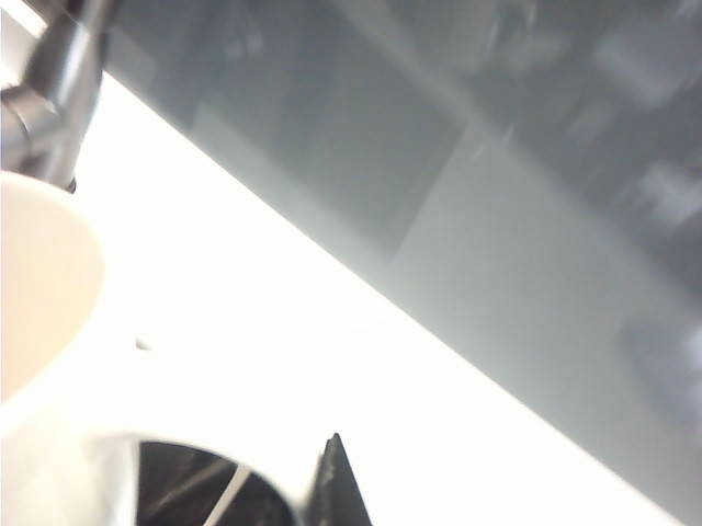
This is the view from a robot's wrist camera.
Question: depth of the spot at pixel [323, 210]
Answer in millimetres.
Answer: About 379 mm

Question: How far does the spot at pixel [644, 331] lie from the point of view of this shot, in millimetres?
Answer: About 343 mm

Question: How far does the spot at pixel [301, 64] lie from the point of view of this shot, in millimetres?
Answer: About 317 mm

Question: In this picture, how far from the camera is the spot at pixel [484, 267], in millimetres?
Answer: About 360 mm

Question: How far is the spot at pixel [616, 510] from where the picture was taken, in millimetres?
Answer: About 423 mm

Question: Calculate the distance from the spot at pixel [644, 331] to the spot at pixel [484, 267]. Answer in millimetres.
Answer: About 115 mm

Question: If you stretched a string from the spot at pixel [616, 510] straight to the spot at pixel [323, 210], how long would it be, in millimetres?
Answer: About 353 mm

